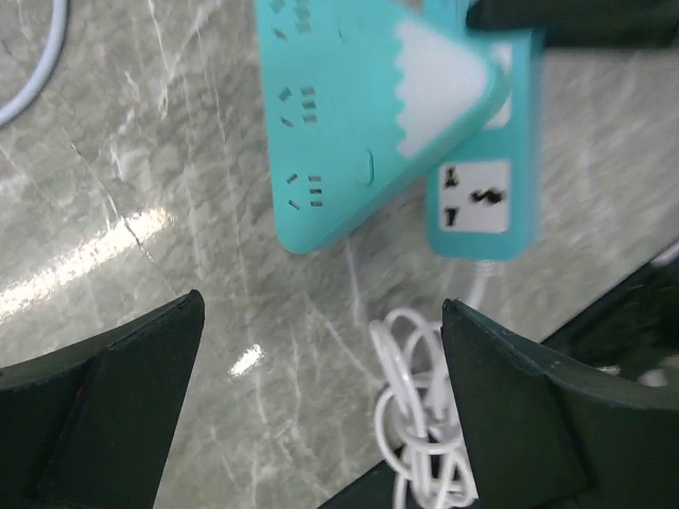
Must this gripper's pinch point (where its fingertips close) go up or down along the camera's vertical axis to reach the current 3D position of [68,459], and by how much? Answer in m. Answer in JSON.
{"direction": "down", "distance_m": 0.020}

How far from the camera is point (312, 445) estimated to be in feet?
1.029

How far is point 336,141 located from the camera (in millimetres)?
188

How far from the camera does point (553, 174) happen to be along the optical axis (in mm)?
348

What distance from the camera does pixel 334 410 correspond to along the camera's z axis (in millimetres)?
316

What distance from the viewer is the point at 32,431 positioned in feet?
0.221

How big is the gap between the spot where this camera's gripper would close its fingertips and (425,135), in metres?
0.085

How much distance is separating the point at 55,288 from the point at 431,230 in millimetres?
241

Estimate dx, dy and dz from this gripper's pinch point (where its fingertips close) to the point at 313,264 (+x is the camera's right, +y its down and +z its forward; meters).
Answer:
(-0.012, -0.012, 0.157)

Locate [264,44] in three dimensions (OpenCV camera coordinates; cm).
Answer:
(-3.5, -10.1, 19.5)

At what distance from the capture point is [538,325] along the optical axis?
35.3 cm

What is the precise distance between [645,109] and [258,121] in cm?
34.0

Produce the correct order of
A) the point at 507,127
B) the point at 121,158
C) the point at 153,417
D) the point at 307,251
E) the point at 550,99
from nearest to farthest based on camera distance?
the point at 153,417
the point at 507,127
the point at 307,251
the point at 121,158
the point at 550,99

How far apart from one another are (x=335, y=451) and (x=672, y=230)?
0.362 meters

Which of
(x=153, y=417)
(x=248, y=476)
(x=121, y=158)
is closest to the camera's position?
(x=153, y=417)

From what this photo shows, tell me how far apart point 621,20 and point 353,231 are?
196 millimetres

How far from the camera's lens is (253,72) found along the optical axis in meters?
0.289

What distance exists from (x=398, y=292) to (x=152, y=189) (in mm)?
192

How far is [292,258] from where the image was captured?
0.991 feet

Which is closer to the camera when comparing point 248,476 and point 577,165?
point 248,476

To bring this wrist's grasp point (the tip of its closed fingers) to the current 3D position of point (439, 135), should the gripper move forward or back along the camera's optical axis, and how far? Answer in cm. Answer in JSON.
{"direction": "forward", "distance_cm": 2.3}

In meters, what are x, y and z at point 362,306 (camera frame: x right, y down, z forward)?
(0.018, 0.038, 0.316)

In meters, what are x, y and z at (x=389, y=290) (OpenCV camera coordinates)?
(0.040, 0.025, 0.320)

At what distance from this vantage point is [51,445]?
0.236 ft

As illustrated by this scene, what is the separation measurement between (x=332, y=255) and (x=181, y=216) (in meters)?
0.109

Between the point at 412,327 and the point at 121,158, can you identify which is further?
the point at 412,327

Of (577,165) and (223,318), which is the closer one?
(223,318)
